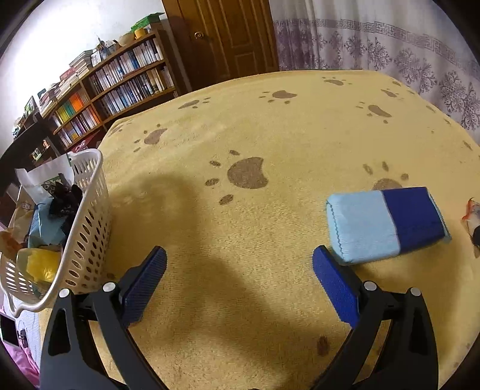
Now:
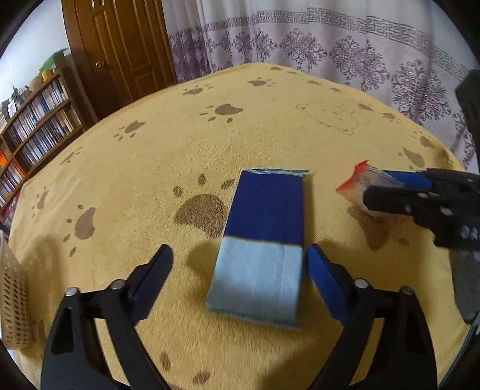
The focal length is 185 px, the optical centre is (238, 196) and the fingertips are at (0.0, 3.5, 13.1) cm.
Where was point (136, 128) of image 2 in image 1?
[287, 97]
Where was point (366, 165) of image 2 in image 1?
[472, 201]
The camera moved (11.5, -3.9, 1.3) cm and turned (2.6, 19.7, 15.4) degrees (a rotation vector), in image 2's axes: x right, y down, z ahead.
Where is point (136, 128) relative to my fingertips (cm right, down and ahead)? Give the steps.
Match in image 1: (287, 97)
Lens distortion: too large to triangulate
Depth ≈ 26.2 cm
Right of the camera ≈ -17.2 cm
Down from the camera ≈ -11.4 cm
From the fingertips = (right, down, depth) - fingertips = (-17.2, -11.4, 26.2) - (0.0, 3.5, 13.1) = (-17.2, -14.9, 13.1) cm
Between the fingers? no
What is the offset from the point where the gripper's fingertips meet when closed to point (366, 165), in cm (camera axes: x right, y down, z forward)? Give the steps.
Match in image 1: (472, 201)
Lens distortion: too large to triangulate
Depth ≈ 13.9 cm
Right of the camera ≈ 11.8 cm
Down from the camera ≈ -2.9 cm
From the fingertips = (right, down, depth) - fingertips = (11.8, -2.9, 13.9) - (0.0, 3.5, 13.1) = (11.8, -6.4, 0.8) cm
Between the fingers? no
